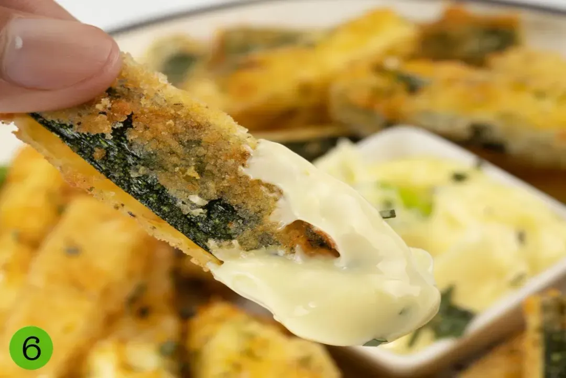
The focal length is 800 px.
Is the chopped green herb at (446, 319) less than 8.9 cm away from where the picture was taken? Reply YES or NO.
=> NO
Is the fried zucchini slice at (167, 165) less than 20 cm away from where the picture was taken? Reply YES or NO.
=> YES
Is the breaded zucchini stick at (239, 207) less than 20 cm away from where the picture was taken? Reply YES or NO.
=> YES
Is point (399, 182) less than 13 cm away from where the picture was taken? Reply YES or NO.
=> NO
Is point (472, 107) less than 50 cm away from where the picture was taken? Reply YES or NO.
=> YES
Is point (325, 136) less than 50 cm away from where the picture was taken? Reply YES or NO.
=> YES
